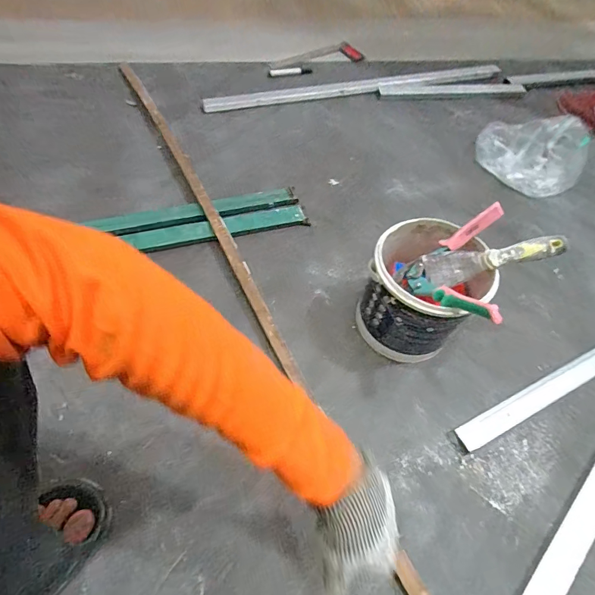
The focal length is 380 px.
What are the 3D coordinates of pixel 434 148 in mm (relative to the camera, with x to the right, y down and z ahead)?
(364, -397, 1014)

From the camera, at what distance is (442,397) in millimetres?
659

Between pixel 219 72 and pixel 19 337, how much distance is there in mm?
1183

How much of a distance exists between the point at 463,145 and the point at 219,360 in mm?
1014

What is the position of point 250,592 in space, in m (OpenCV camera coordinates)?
(-0.064, 0.398, 0.512)

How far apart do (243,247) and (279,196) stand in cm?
16.0

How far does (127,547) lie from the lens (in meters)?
0.523

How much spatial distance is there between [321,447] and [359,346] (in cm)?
44.8

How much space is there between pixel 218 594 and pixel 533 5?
2313 mm

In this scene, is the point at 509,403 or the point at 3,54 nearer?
the point at 509,403

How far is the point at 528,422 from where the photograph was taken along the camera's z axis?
0.654 m

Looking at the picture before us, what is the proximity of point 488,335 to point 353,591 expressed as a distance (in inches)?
18.84

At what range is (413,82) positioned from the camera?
115.2 centimetres

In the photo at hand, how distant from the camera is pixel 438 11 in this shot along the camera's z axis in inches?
55.36

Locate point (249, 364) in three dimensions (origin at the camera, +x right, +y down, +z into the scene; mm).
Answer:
(-34, 46, 259)

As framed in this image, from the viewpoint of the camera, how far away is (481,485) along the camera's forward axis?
0.594 metres

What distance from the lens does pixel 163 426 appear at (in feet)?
2.033

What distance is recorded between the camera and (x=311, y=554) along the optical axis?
534 millimetres

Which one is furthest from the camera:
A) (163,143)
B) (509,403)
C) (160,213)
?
(163,143)

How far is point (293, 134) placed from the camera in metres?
1.037

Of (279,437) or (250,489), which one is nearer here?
(279,437)

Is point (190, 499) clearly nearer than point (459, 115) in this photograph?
Yes

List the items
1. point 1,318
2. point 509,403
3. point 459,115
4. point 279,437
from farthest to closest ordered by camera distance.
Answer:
point 459,115 → point 509,403 → point 279,437 → point 1,318
